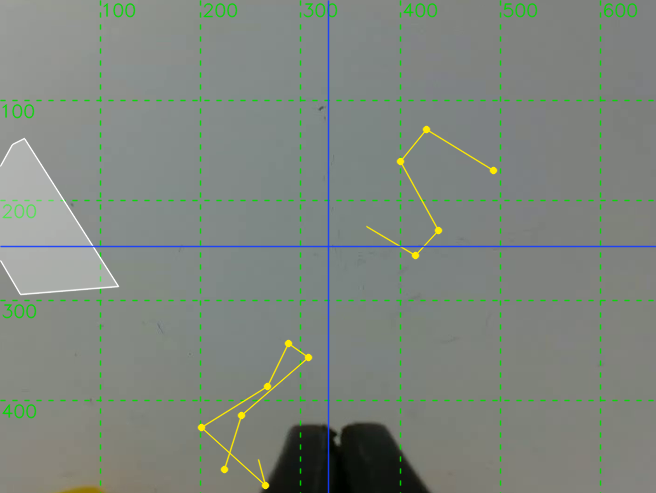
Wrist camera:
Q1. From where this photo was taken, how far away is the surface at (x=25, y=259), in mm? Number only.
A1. 677

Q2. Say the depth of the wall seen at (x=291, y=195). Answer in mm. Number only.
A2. 599

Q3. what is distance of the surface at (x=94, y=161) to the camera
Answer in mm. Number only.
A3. 634

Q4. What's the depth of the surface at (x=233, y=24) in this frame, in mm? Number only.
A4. 577

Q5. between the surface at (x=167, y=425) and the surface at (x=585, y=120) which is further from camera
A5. surface at (x=167, y=425)

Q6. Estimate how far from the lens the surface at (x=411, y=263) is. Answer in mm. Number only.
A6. 588

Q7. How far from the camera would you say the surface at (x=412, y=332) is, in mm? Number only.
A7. 602

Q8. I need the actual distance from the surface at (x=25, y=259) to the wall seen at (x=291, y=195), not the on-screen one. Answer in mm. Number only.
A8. 236

